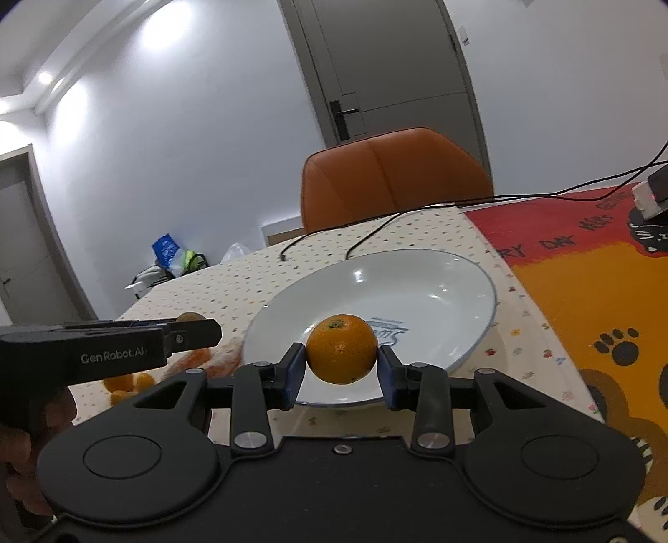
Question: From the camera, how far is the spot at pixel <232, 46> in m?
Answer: I'd say 1.40 m.

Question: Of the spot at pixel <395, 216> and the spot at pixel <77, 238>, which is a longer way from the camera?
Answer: It's the spot at pixel <77, 238>.

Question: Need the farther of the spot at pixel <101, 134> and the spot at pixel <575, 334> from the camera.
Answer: The spot at pixel <101, 134> lies farther out.

